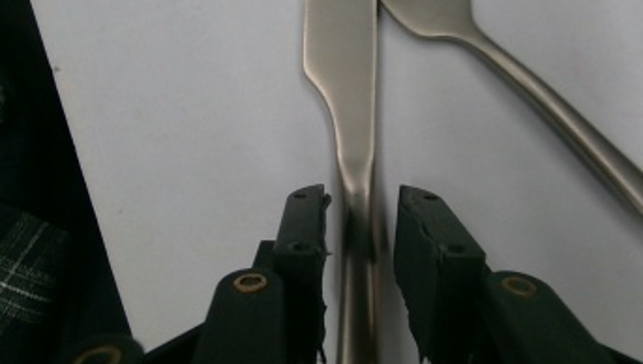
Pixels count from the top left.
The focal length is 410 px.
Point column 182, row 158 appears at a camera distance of twelve centimetres.
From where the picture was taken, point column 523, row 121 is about eleven centimetres away.
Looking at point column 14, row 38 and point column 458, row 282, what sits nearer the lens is point column 458, row 282.
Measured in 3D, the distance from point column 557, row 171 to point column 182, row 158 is eleven centimetres.
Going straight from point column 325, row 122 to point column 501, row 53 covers five centimetres.
